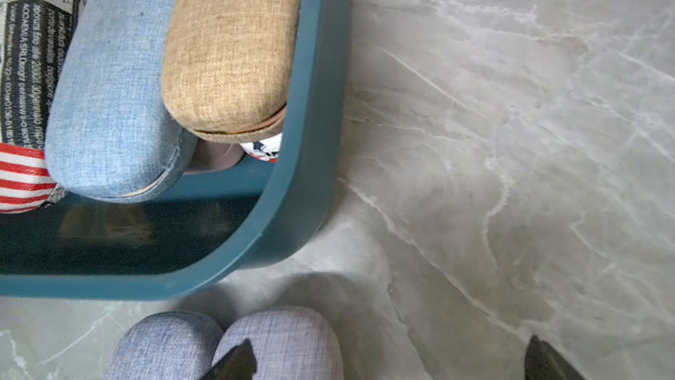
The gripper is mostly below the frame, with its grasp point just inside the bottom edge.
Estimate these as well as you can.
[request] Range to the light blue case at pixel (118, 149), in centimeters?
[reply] Depth: 13.1 centimetres.
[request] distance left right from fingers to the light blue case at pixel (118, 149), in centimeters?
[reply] 11.1 centimetres left to line up with the light blue case at pixel (118, 149).
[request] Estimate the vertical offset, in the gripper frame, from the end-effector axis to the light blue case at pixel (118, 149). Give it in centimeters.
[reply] Should be 4.1 centimetres up.
